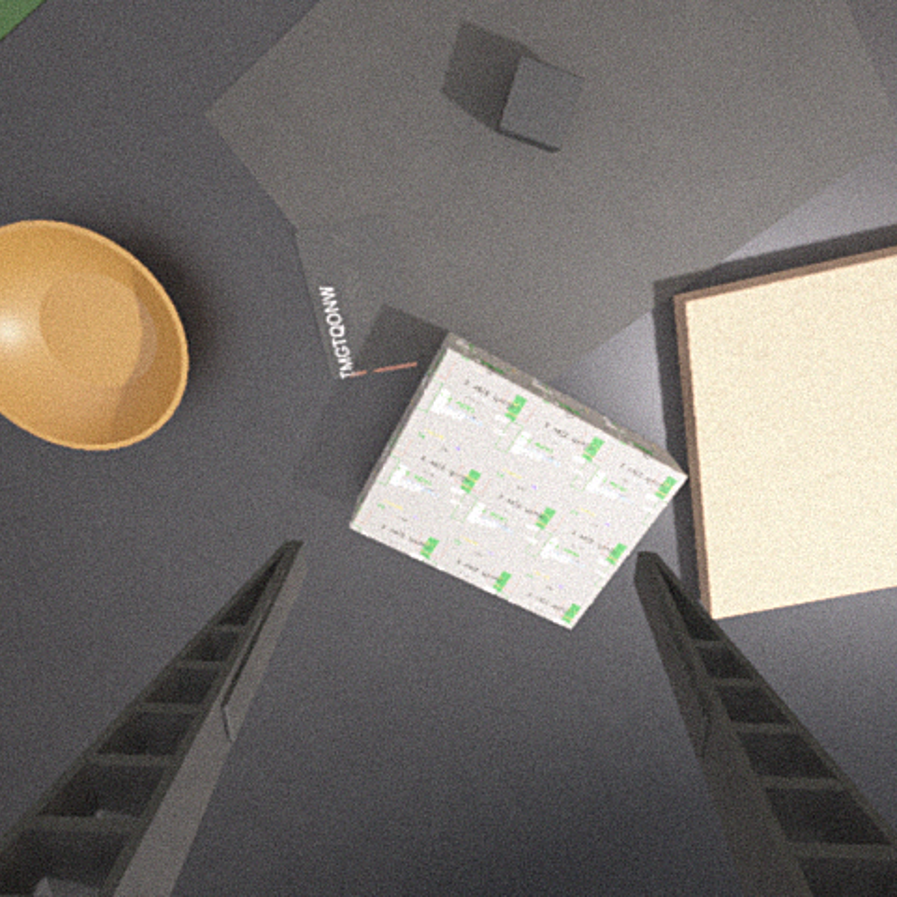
For the next grasp on the card, shift left or shift right? Tell me briefly.
Left, judging by the image.

Determine the axial distance between the fingertips and the box located at 877,417. [centimetres] Tell me briefly.
24.5 centimeters ahead.

Looking at this frame, how far are the fingertips from the bowl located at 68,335, in centimetres? Tell me briefly.
About 34.5 centimeters from the bowl.

How far does the hand need to go straight ahead to be even with the block located at 539,103, in centimetres? Tell me briefly.
Roughly 23.0 centimeters ahead of the tips.

